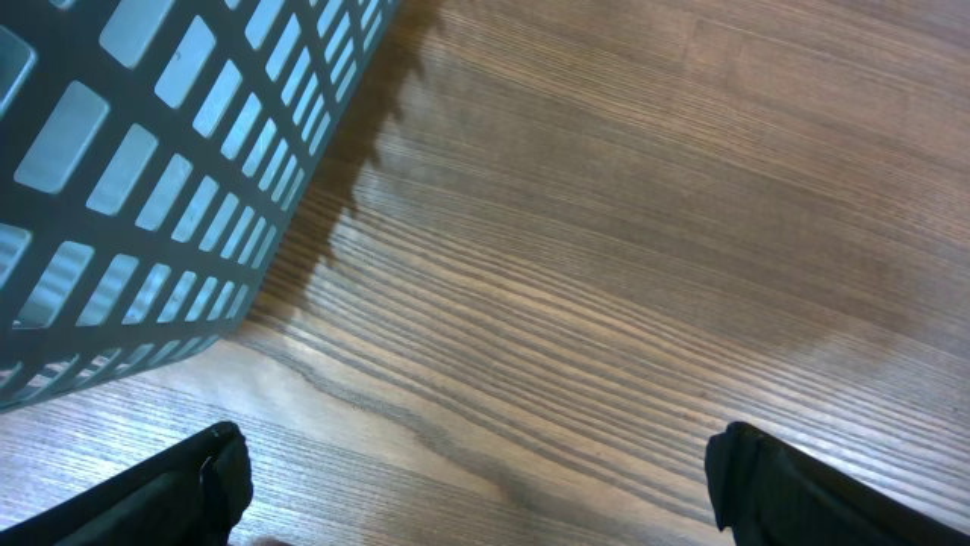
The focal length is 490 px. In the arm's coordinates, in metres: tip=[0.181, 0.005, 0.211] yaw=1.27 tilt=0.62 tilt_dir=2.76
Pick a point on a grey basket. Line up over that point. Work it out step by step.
Grey basket: at (173, 97)
Going straight down, the gripper lands at: (466, 381)
Error right in the picture ≈ -0.093 m
Error up in the picture ≈ 0.095 m
Picture right, in the arm's axes = (cos(yaw), sin(yaw)) = (cos(1.27), sin(1.27)) = (0.296, 0.955)
Picture up, in the arm's axes = (-sin(yaw), cos(yaw)) = (-0.955, 0.296)
Move = error right * picture right + error up * picture up = -0.093 * (0.296, 0.955) + 0.095 * (-0.955, 0.296) = (-0.118, -0.061) m
Goal = tip + move = (0.181, 0.005) + (-0.118, -0.061) = (0.063, -0.056) m
Length of the move = sqrt((-0.118)^2 + (-0.061)^2) = 0.133 m
Lined up before moving (within 0.02 m)? 0.133 >= 0.02, so no
